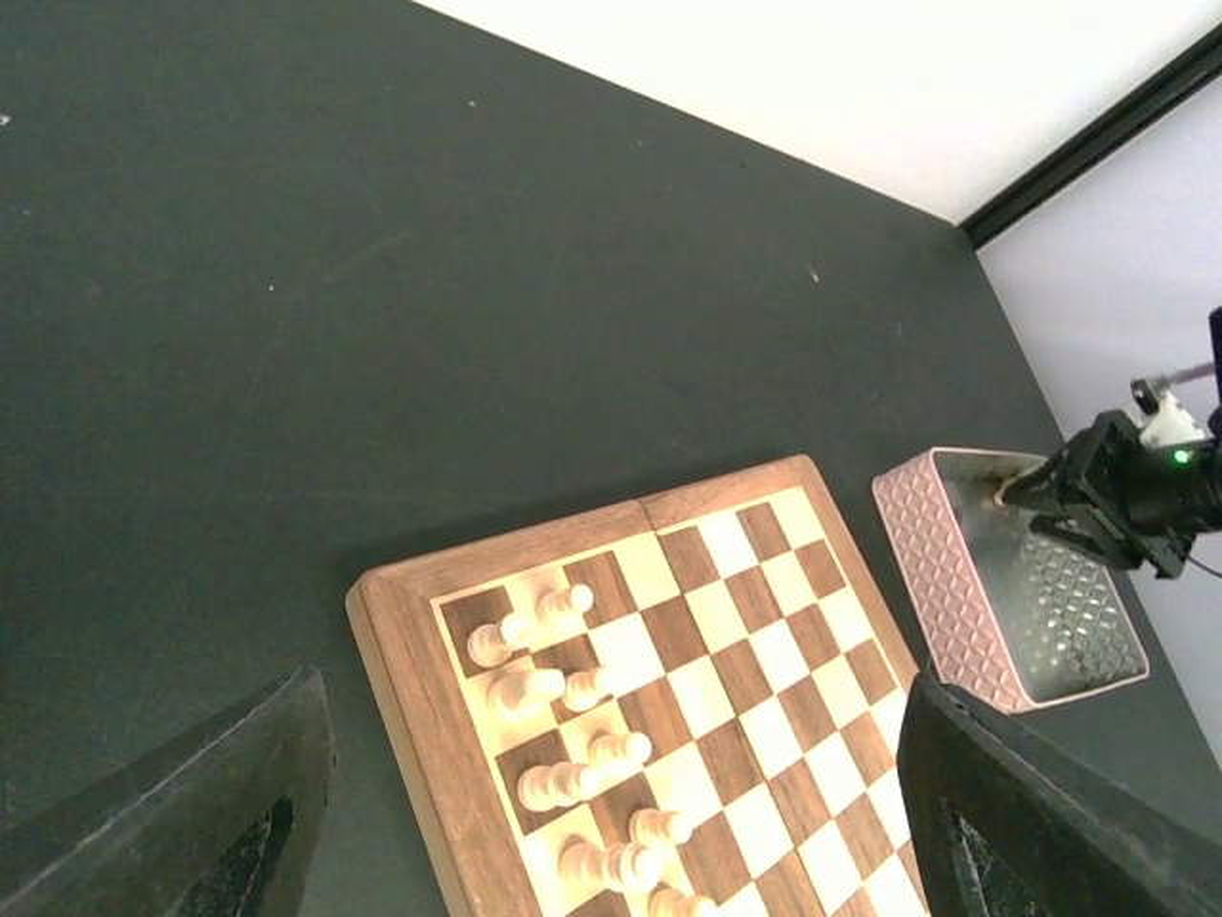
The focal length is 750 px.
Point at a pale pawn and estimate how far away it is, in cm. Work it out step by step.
Pixel: (625, 868)
Edge pixels: (560, 867), (661, 867)
Size in pixels = 661 - 560 = 101 px
Real size ≈ 3.7 cm
Depth = focal length * real size / size in pixels = 750 * 3.7 / 101 = 27.5 cm
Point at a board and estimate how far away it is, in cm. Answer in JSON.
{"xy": [739, 621], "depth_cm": 37.1}
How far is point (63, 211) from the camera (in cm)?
30.7
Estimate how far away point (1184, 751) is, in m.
0.595
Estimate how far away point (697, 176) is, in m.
0.582
